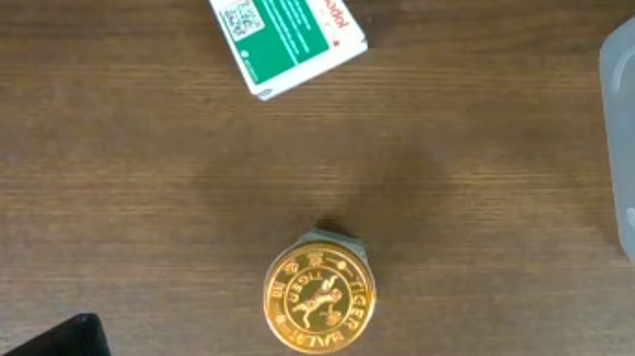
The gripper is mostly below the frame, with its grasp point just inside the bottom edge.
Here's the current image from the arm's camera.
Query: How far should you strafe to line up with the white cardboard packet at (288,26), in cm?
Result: 5 cm left
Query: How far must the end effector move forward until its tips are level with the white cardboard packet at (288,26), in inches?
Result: 6 in
